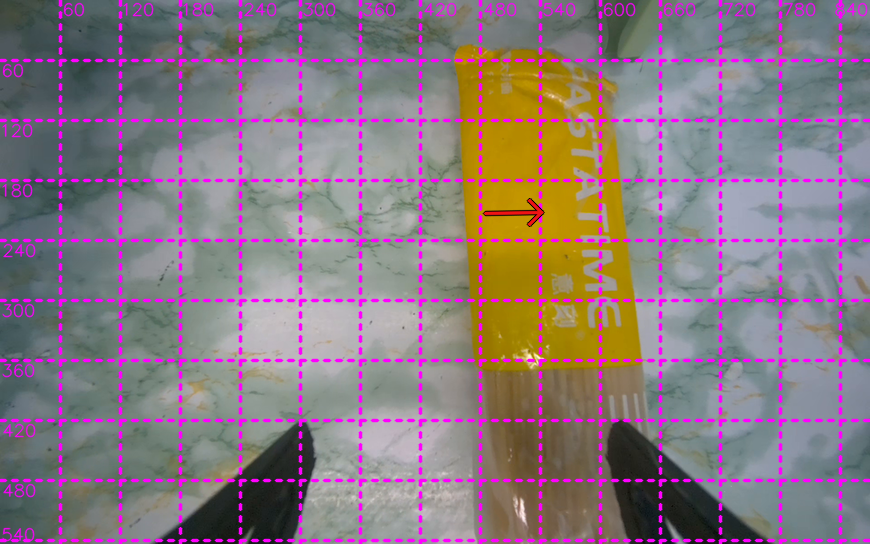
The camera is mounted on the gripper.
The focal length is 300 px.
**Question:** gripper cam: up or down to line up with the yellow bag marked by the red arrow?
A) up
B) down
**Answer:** A)

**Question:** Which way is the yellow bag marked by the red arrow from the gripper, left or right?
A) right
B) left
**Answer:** A)

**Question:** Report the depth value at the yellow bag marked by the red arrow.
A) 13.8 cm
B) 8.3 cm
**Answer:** A)

